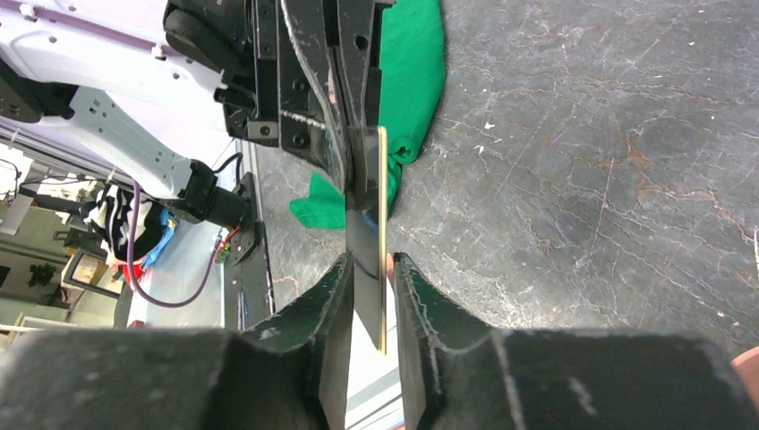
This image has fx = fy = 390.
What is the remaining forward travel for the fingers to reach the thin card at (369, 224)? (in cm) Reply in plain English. 1.6 cm from the fingertips.
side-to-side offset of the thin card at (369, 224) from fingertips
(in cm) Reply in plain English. 0.2 cm left, approximately.
